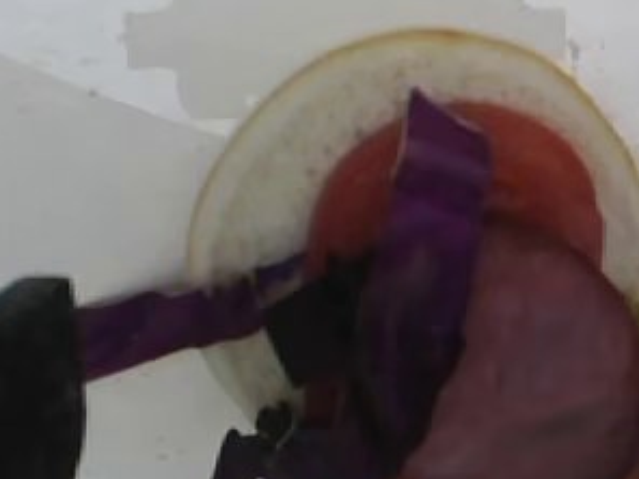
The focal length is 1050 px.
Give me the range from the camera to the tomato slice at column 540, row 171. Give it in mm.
197
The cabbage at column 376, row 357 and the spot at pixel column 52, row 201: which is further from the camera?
spot at pixel column 52, row 201
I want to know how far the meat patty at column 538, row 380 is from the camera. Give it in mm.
194
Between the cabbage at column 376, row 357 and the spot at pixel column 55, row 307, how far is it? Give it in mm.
80
